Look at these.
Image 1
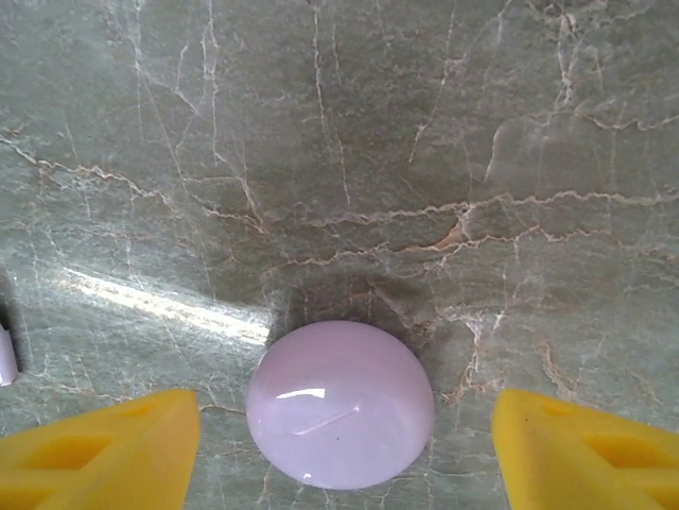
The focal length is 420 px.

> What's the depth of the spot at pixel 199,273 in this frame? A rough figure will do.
111 millimeters, roughly.
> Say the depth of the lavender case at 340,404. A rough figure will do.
Close to 100 millimeters.
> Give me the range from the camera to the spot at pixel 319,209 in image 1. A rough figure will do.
Approximately 103 millimeters.
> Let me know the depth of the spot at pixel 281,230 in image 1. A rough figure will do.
That's 105 millimeters.
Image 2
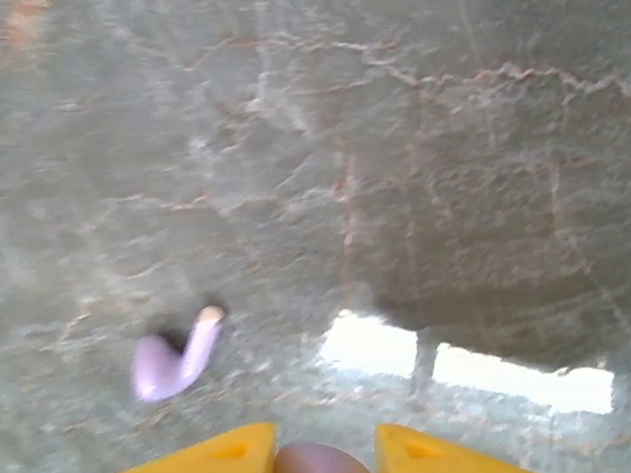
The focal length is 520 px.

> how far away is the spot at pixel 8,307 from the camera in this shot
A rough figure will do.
Maybe 163 millimeters.
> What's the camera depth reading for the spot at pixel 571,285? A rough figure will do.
Its depth is about 92 millimeters.
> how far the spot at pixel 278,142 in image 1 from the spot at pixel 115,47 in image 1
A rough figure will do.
I'd say 41 millimeters.
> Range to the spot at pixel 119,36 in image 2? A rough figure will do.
Close to 112 millimeters.
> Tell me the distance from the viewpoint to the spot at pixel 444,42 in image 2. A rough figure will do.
Looks like 87 millimeters.
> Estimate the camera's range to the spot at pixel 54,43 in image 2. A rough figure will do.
120 millimeters or so.
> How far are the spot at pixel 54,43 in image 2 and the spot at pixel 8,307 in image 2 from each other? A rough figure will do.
Around 87 millimeters.
